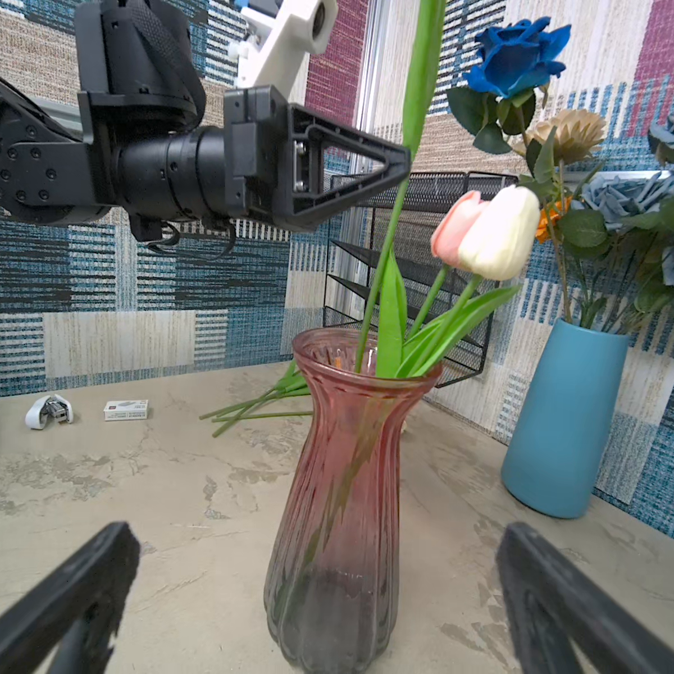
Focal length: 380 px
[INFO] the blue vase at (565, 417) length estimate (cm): 20.9
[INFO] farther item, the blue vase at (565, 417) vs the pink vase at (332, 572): blue vase
